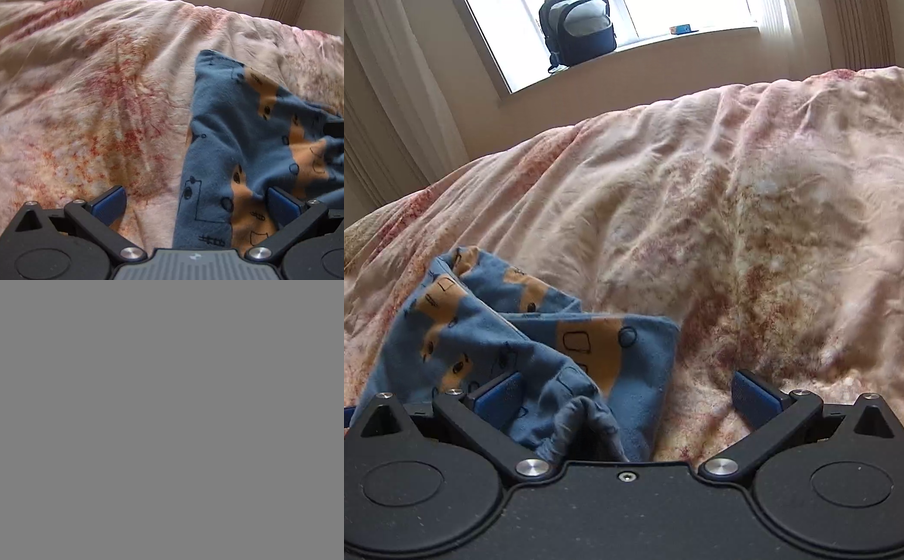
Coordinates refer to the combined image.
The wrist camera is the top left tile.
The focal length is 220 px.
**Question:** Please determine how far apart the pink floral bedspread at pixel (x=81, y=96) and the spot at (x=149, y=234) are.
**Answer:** 140 mm

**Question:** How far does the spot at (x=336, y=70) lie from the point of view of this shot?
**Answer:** 325 mm

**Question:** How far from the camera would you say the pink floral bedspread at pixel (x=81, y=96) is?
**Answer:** 195 mm

